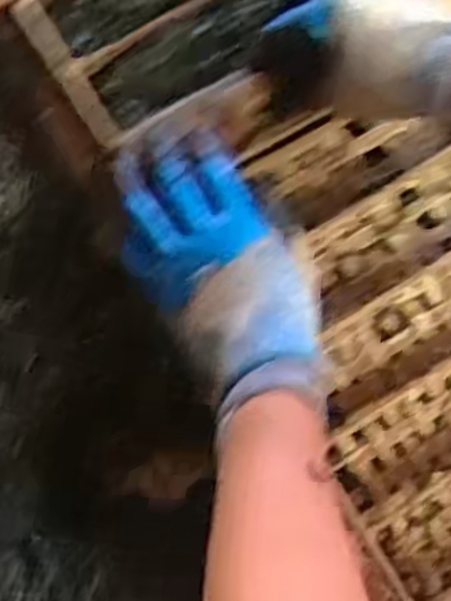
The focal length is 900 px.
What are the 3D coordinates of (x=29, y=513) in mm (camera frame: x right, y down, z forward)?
(-139, 152, 652)

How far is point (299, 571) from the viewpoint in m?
0.394

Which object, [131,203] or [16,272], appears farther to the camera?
[16,272]

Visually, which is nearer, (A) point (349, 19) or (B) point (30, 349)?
(A) point (349, 19)

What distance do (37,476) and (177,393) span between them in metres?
0.115

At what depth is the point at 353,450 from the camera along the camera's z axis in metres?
0.584

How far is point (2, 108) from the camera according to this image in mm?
696

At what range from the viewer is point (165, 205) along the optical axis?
1.820 feet

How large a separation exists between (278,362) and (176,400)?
0.560 feet

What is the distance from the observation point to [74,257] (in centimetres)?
63.3

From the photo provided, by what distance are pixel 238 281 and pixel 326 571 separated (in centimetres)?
19.0

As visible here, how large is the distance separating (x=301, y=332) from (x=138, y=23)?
0.823 feet

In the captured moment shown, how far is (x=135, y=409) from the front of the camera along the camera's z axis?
0.667 meters

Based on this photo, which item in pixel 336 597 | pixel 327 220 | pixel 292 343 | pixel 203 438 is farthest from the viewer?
pixel 203 438

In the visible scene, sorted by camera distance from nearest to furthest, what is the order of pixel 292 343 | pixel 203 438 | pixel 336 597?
pixel 336 597 → pixel 292 343 → pixel 203 438

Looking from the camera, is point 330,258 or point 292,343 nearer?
point 292,343

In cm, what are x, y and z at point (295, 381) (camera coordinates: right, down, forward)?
(3.9, 4.6, 50.7)

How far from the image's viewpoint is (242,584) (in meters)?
0.392

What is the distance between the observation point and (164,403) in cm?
66.7

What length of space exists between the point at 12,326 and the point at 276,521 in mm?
288

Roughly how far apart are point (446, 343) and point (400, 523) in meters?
0.122

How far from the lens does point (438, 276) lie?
0.601 meters

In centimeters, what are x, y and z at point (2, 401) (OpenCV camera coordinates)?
(-15.7, 7.2, 64.9)
